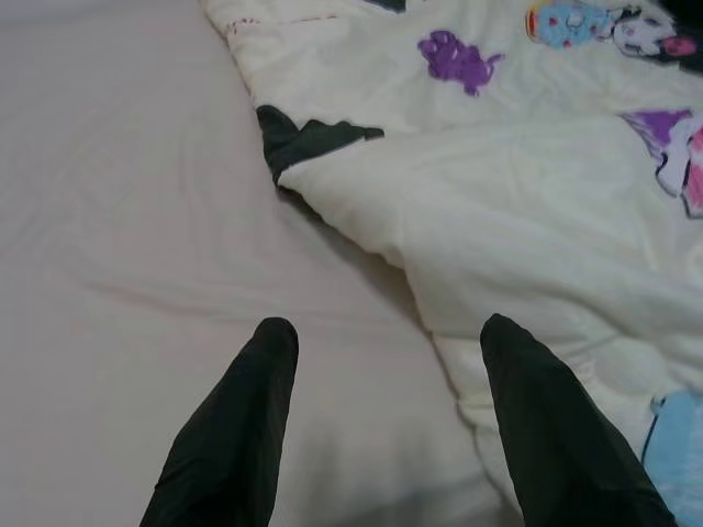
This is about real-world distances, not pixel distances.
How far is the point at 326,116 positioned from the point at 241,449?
0.426m

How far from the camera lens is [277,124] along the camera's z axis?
0.455 meters

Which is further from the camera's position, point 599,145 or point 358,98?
point 358,98

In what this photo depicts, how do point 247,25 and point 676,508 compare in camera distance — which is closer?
point 676,508

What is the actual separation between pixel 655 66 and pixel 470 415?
18.99 inches

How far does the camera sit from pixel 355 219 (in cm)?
33.3

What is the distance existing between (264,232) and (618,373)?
12.36 inches

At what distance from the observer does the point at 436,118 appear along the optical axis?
1.538ft

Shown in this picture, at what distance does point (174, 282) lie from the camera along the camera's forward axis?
41.0cm

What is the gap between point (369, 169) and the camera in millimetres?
327

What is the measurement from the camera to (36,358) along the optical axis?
370mm

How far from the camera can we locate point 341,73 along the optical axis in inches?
19.40

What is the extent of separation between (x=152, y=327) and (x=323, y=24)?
41.9 centimetres

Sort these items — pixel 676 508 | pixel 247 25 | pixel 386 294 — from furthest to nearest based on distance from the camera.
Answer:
pixel 247 25, pixel 386 294, pixel 676 508

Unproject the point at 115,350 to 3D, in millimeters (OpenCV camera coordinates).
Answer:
(-199, 73, 372)

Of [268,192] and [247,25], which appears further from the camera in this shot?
[247,25]

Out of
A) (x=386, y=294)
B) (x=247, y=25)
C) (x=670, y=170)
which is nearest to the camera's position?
(x=670, y=170)

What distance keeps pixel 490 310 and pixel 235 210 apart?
282 millimetres

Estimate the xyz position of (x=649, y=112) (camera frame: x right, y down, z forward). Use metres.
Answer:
(0.213, -0.109, 0.326)

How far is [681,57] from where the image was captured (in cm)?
53.5

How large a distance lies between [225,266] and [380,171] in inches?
7.16

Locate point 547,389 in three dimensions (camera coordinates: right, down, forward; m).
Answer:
(0.032, 0.021, 0.076)

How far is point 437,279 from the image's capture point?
28.9 centimetres
